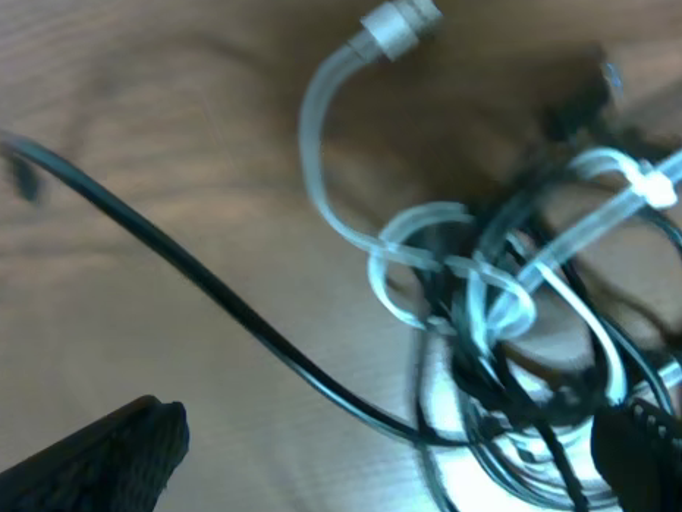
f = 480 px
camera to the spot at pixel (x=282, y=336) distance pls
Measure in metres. ~0.210 metres
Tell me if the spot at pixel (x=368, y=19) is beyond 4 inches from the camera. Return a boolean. true
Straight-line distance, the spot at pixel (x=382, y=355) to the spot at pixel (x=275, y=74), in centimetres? ~12.4 centimetres
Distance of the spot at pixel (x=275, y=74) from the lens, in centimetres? ~19.7 centimetres
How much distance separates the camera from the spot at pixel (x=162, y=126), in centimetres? ~20.9 centimetres
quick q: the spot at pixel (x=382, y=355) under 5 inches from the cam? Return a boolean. false
